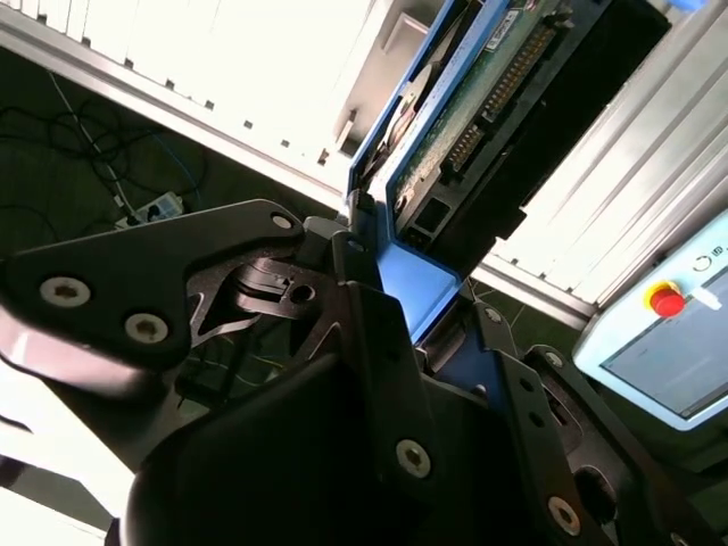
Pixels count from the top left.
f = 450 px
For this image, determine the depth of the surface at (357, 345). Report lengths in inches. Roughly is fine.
The surface at (357, 345) sits about 3 in away.

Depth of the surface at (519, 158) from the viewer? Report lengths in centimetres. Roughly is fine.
Estimated at 12 cm.

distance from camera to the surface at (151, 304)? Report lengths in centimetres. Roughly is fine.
I'd estimate 7 cm.

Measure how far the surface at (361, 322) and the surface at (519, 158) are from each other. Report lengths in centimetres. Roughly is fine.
I get 6 cm.

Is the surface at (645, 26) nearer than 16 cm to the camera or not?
Yes.

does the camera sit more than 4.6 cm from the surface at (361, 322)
Yes.

